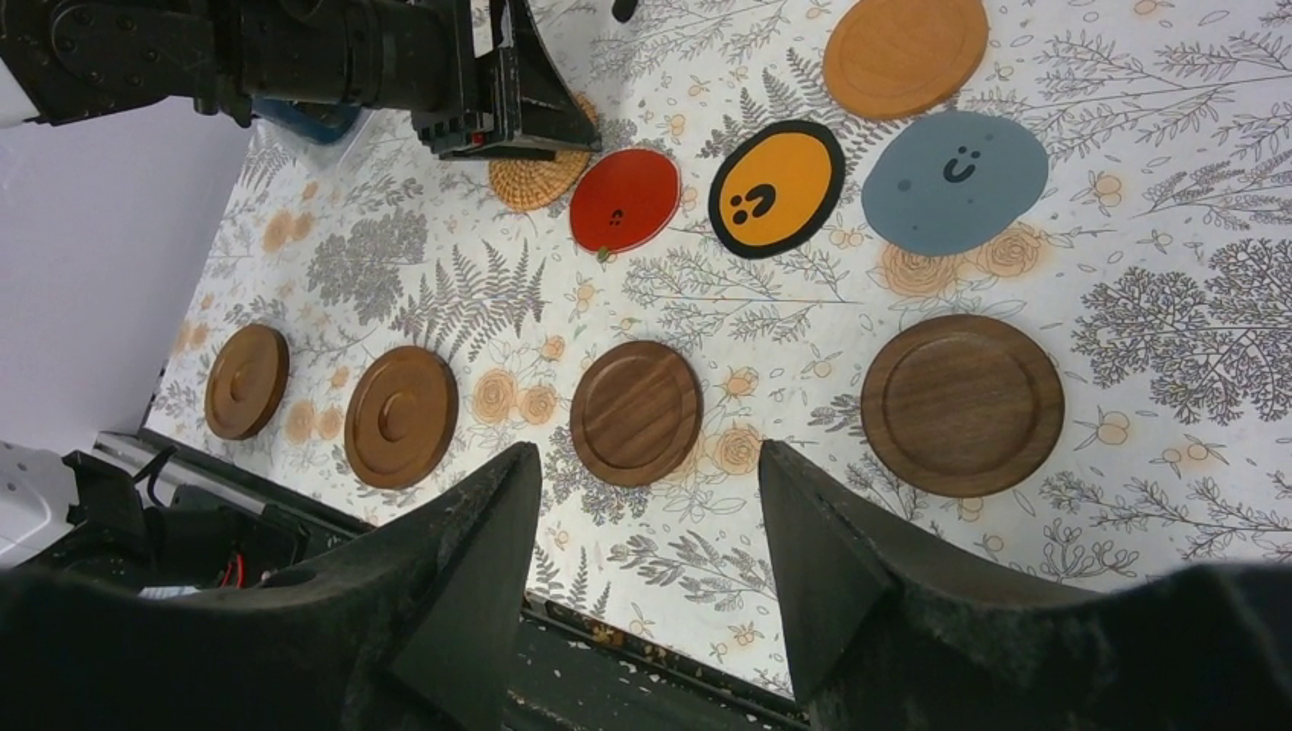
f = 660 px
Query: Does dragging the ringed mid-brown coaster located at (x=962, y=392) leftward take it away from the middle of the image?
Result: No
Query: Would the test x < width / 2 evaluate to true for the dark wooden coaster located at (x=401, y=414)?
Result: Yes
